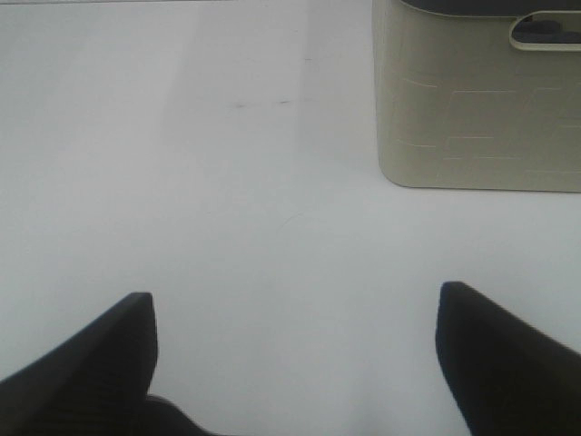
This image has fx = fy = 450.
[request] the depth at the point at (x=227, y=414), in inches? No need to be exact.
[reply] Around 13 in
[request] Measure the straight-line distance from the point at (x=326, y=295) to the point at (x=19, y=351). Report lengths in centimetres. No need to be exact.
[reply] Around 25 cm
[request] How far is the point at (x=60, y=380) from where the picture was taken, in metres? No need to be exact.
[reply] Around 0.08 m
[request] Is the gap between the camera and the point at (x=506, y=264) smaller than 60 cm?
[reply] Yes
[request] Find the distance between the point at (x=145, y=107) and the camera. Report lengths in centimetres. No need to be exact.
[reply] Around 54 cm
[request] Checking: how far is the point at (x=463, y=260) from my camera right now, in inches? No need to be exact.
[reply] Around 16 in
